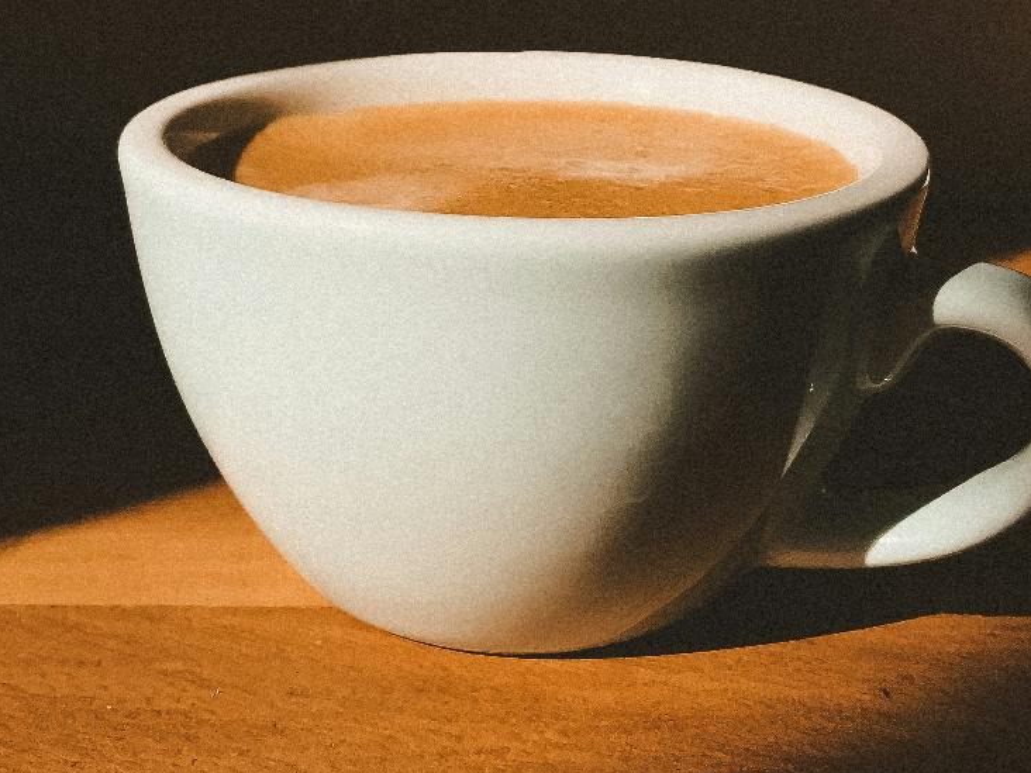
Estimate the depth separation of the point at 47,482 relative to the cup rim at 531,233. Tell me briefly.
by 89 millimetres
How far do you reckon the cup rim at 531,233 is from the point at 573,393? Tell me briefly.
They're about 20 millimetres apart.
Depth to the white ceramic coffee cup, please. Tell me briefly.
322 millimetres or so.
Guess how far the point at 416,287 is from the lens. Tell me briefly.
322 millimetres from the camera.
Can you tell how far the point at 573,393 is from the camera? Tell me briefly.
I'd estimate 324 millimetres.
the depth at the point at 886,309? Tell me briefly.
I'd say 345 millimetres.
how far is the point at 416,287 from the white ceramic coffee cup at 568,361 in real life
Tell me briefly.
Roughly 20 millimetres in a straight line.
